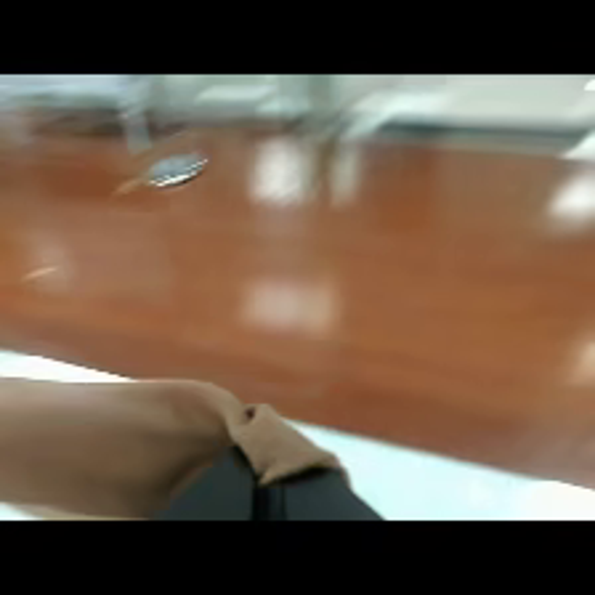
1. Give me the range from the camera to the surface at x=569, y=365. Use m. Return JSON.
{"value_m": 0.844}
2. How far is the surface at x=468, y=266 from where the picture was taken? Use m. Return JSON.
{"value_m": 0.995}
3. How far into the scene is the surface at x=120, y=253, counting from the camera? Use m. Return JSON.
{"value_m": 1.134}
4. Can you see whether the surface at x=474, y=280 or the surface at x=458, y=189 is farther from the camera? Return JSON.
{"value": "surface at x=458, y=189"}
